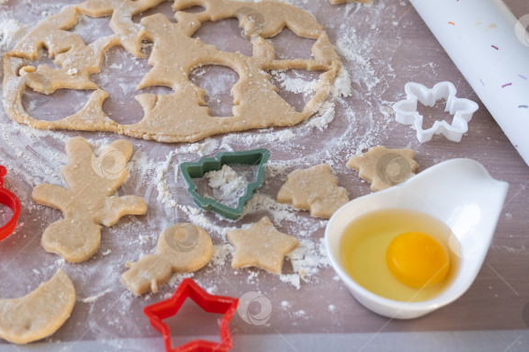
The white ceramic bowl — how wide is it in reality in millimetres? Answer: 95 millimetres
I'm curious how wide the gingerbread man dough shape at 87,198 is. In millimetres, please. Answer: 88 millimetres
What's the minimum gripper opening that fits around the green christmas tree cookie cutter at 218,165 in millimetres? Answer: 57 millimetres
